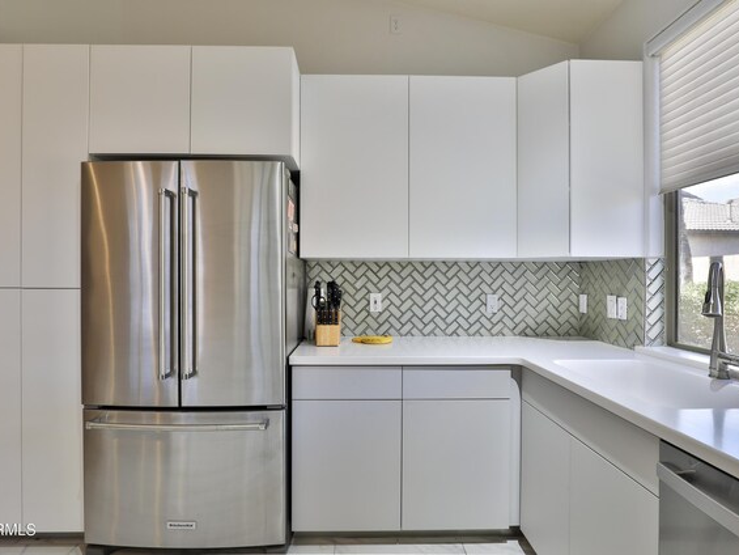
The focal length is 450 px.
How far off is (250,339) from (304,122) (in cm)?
115

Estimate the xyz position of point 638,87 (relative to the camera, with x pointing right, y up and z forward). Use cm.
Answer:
(128, 91, 217)

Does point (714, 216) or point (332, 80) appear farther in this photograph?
point (332, 80)

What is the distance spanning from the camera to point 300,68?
2.65 metres

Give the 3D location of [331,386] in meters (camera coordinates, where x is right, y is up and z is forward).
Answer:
(-0.18, -0.50, 2.08)

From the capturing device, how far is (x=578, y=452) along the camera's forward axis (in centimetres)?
160

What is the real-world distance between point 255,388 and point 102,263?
86 cm

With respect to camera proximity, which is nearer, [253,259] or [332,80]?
[253,259]

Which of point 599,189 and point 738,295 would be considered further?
point 599,189

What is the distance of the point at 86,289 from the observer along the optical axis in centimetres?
194

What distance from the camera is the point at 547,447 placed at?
185 cm

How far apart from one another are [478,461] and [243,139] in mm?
1842

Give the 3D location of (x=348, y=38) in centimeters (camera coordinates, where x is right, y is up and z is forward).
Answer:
(-13, 142, 268)

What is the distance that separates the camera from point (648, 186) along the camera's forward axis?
2.15m

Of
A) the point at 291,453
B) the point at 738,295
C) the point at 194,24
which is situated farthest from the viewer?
the point at 194,24

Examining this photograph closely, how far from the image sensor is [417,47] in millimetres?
2696

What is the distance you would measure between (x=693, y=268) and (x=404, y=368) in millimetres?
1353

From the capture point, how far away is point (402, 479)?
210cm

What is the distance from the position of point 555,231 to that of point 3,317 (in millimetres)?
2610

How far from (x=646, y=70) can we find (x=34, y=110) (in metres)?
2.84

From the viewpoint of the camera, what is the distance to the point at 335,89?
2333 mm

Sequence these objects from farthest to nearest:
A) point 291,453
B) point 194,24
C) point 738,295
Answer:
1. point 194,24
2. point 291,453
3. point 738,295

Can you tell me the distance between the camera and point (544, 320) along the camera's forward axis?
9.00 ft
